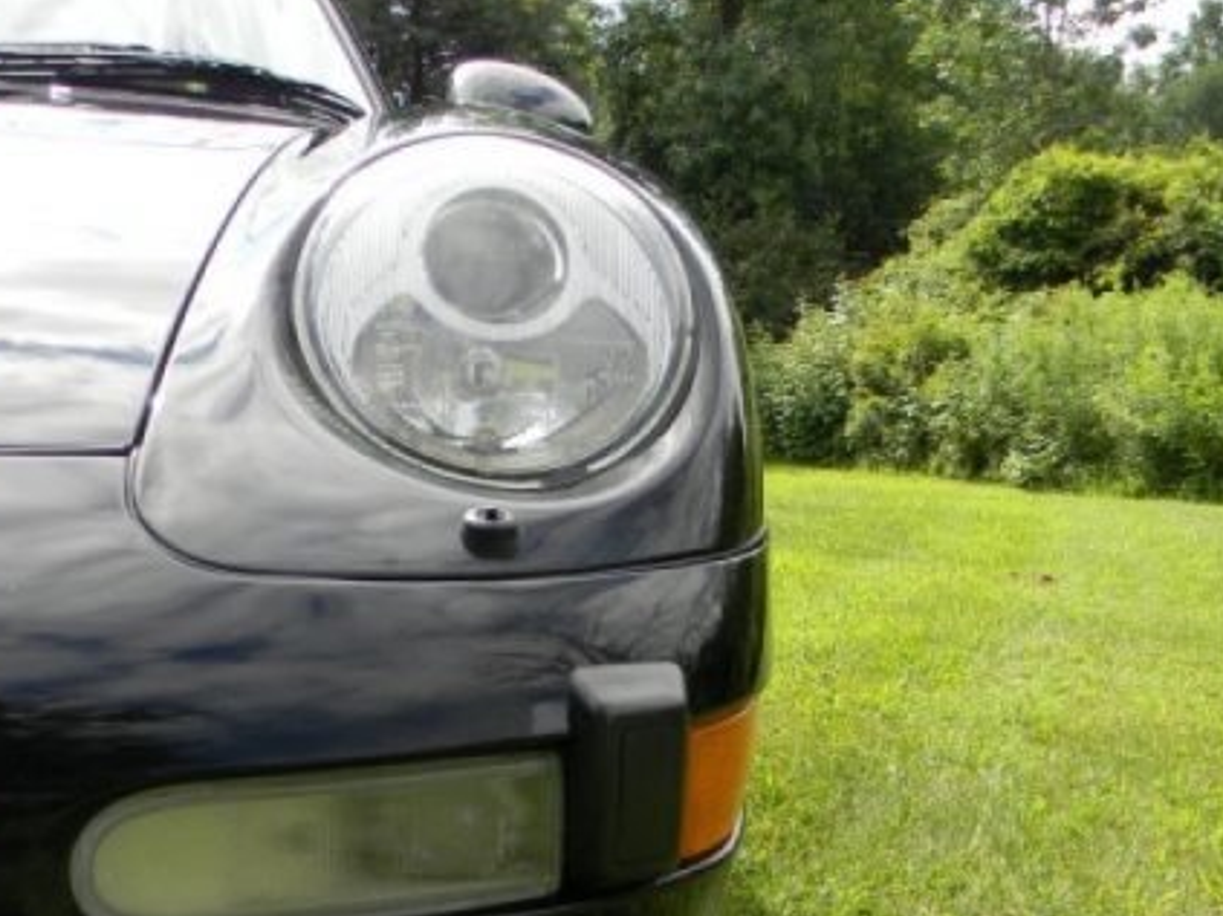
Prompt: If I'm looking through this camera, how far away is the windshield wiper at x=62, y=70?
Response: roughly 185.7 centimeters

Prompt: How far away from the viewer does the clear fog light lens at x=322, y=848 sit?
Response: roughly 114.5 centimeters

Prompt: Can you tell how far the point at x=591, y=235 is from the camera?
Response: roughly 135.4 centimeters

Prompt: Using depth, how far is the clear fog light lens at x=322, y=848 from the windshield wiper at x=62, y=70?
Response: roughly 98.9 centimeters

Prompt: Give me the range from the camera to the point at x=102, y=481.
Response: roughly 118.6 centimeters

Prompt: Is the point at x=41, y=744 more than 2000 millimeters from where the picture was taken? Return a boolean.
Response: false

